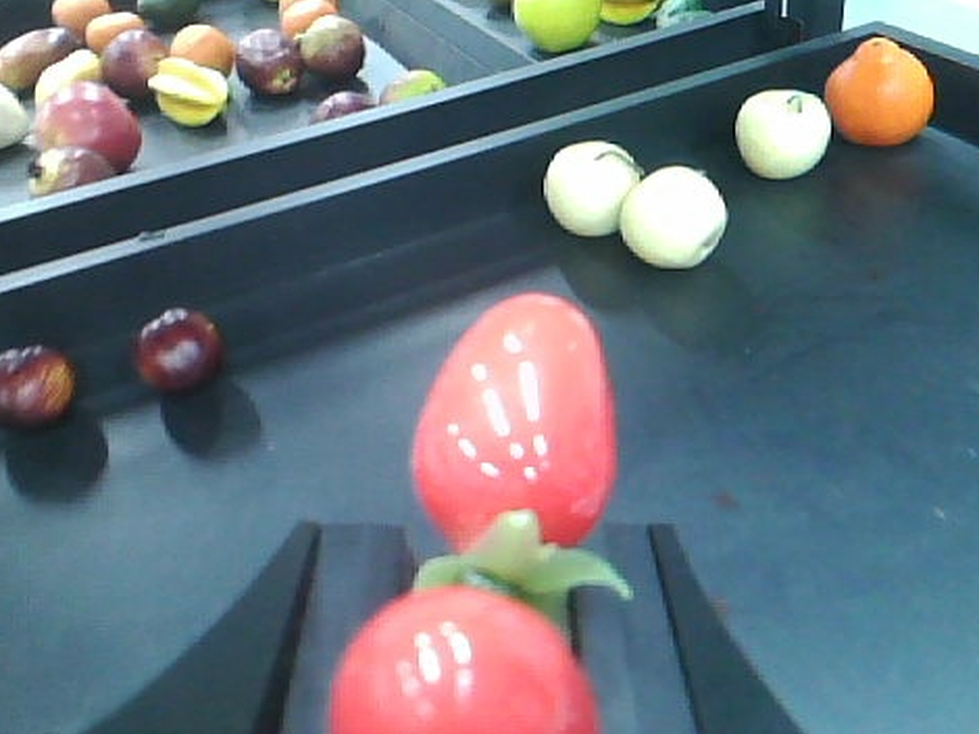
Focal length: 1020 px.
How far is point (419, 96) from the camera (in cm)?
102.2
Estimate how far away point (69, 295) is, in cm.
80.6
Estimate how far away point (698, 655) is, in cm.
9.7
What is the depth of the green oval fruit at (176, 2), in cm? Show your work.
True span ≈ 8.0 cm
Edge pixels: (138, 2), (198, 2)
Span in pixels = 198 - 138 = 60 px
Distance = focal length × true span / span in pixels = 1020 × 8.0 / 60 = 136.0 cm
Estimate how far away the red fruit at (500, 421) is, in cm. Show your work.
True span ≈ 2.6 cm
Edge pixels: (417, 426), (612, 415)
Span in pixels = √((612 - 417)² + (426 - 415)²) = 195 px
Distance = focal length × true span / span in pixels = 1020 × 2.6 / 195 = 13.6 cm
